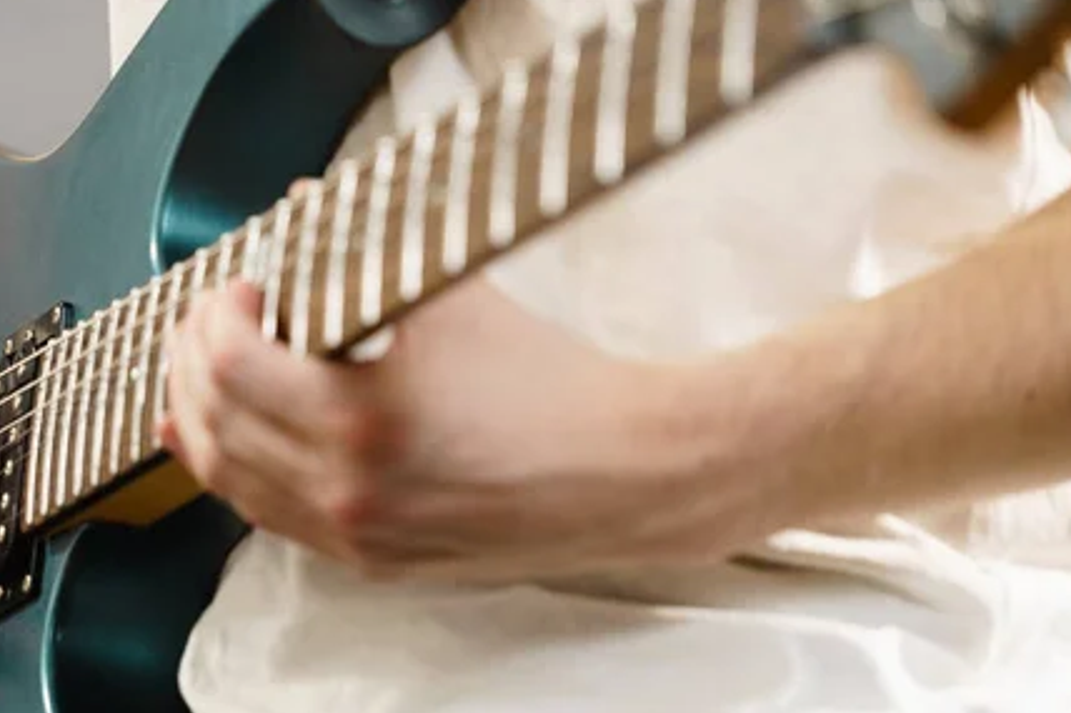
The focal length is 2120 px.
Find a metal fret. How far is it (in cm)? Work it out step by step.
Pixel: (376, 231)
Endpoints: (366, 323), (386, 136)
Size in pixels = √((386 − 366)² + (323 − 136)²) = 188 px
Physical size ≈ 4.9 cm
Distance from the camera = focal length × physical size ÷ size in pixels = 2120 × 4.9 ÷ 188 = 55.3 cm
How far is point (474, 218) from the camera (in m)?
0.525
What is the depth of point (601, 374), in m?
0.551
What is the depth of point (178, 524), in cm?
69.5
